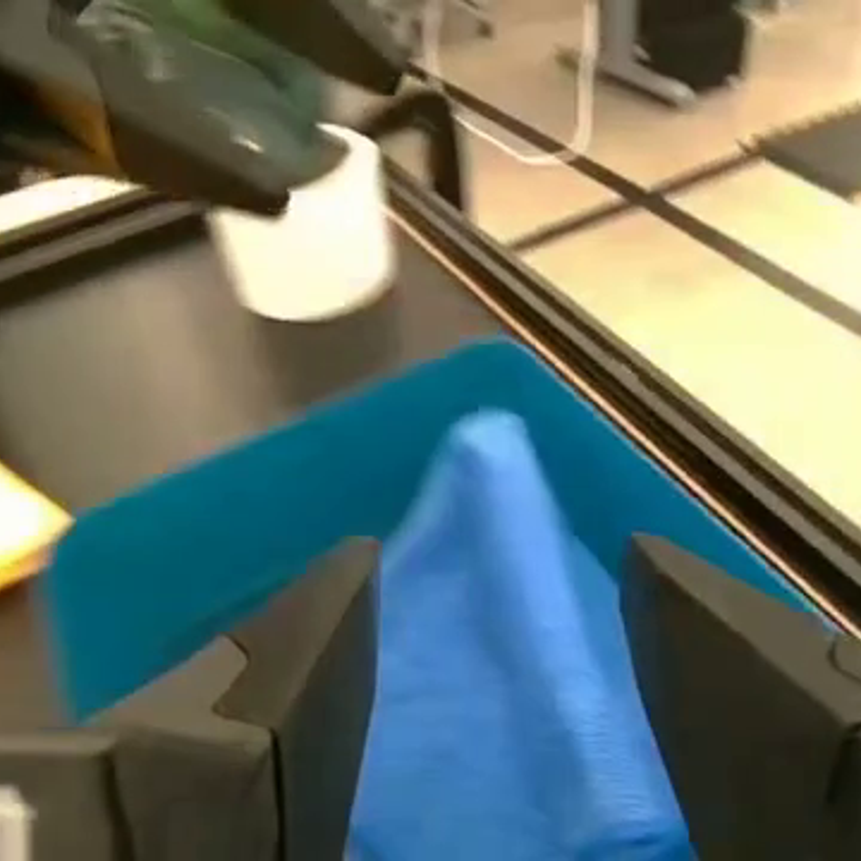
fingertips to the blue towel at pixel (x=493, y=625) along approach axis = 0.124 m.
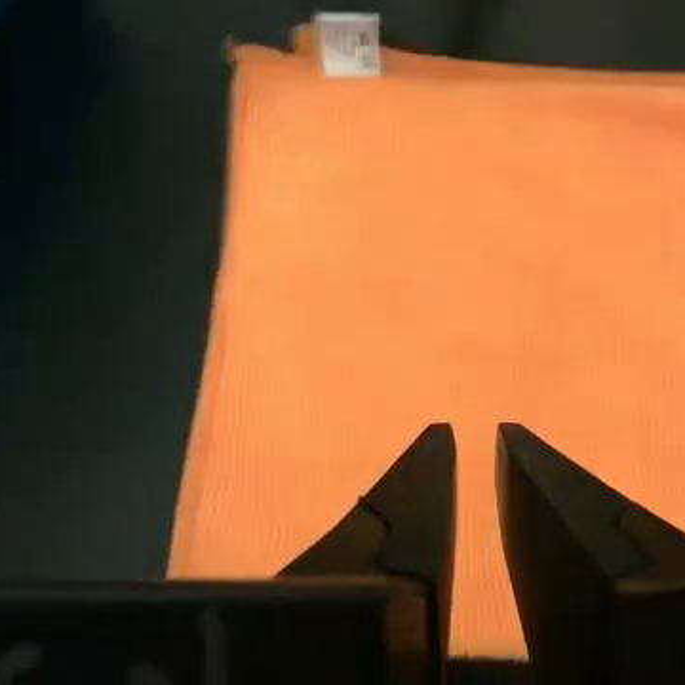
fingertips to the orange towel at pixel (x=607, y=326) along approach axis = 0.092 m.
